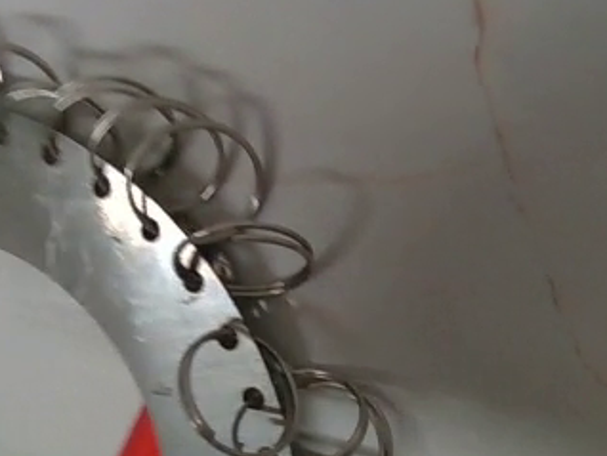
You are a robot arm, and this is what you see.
In the actual world, the spot at <172, 304> is how far from the spot at <180, 105>? [cm]
3.4 cm
Tell me how far into the scene the spot at <235, 426> sits, measured from the camera. [cm]
13.4 cm
Let me check the distance from the spot at <438, 203> to the spot at <522, 165>. [cm]
1.4 cm
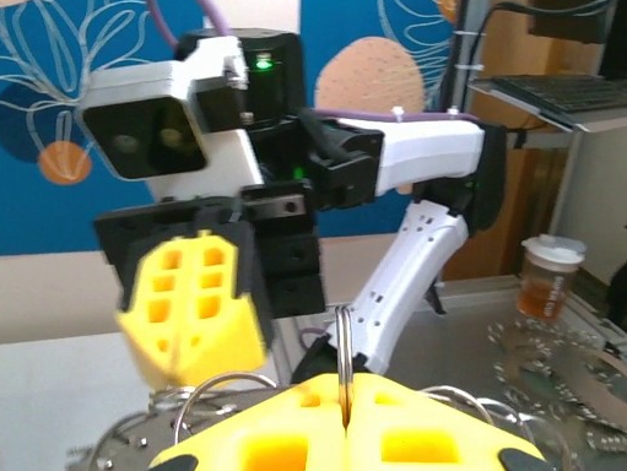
In the actual world, the spot at <4, 432> is how far from the spot at <594, 167>? [cm]
266.2 cm
Tell me how far into the scene the spot at <274, 25> sits, measured from the camera. [cm]
63.9 cm
Let me check the distance from the spot at <344, 390> to the spot at <90, 388>. [cm]
65.7 cm
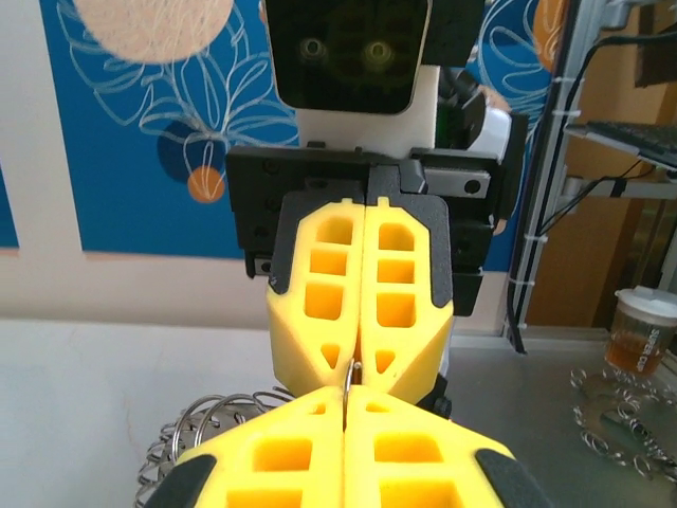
In the actual world, the spot at <54, 188> is how far from the spot at <512, 129>? [cm]
71.8 cm
Tell me how far into the scene the spot at <30, 165> sits, measured from the camera. [cm]
68.7 cm
Let me check the distance from the spot at <38, 165> to the spot at <642, 294>. [cm]
102.5 cm
